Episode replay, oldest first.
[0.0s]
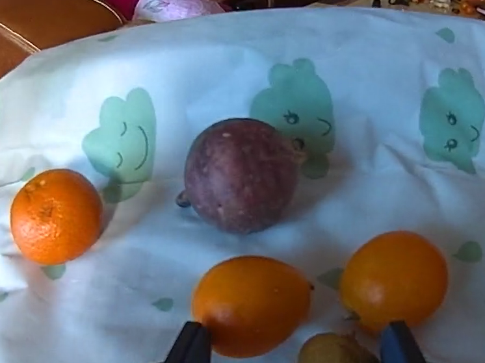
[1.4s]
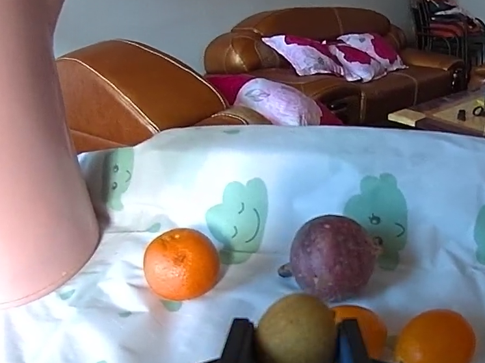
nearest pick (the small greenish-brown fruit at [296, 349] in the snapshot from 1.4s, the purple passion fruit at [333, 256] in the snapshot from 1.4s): The small greenish-brown fruit
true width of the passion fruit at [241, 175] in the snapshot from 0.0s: 46 millimeters
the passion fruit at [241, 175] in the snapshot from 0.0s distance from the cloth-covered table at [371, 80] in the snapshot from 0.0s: 101 millimeters
